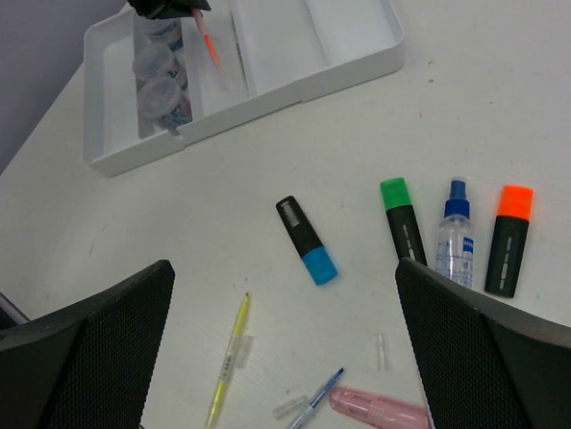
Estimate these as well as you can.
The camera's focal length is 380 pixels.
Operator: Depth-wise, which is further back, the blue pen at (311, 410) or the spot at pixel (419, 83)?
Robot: the spot at pixel (419, 83)
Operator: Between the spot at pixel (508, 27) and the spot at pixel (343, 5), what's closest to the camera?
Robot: the spot at pixel (508, 27)
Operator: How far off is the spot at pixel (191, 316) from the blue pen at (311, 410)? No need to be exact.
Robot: approximately 16 centimeters
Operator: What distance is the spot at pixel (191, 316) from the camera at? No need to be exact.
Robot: approximately 42 centimeters
